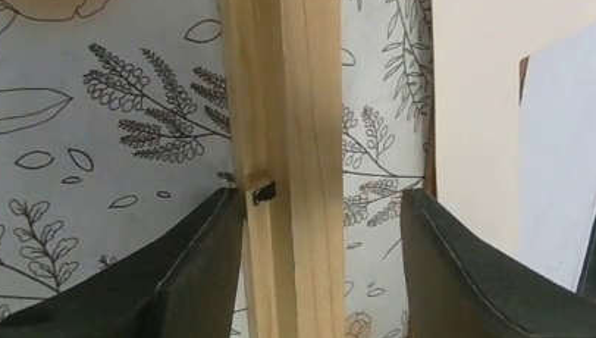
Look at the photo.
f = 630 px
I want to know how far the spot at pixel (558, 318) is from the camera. About 7.1 centimeters
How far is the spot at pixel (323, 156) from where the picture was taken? About 14.5 centimeters
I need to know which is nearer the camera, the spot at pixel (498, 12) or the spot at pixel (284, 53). The spot at pixel (284, 53)
